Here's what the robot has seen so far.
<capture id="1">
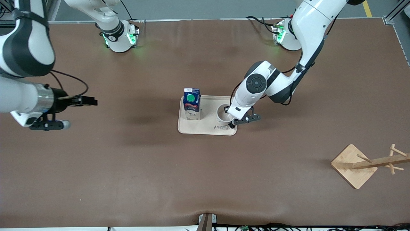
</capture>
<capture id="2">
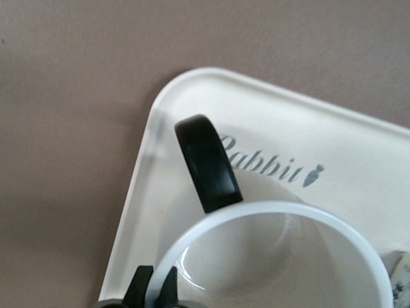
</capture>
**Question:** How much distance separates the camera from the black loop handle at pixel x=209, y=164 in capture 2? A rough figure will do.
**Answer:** ~13 cm

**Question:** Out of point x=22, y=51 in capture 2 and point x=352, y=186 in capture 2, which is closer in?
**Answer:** point x=22, y=51 in capture 2

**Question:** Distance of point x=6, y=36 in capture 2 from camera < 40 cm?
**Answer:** yep

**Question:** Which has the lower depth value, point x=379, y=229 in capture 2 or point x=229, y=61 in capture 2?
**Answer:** point x=229, y=61 in capture 2

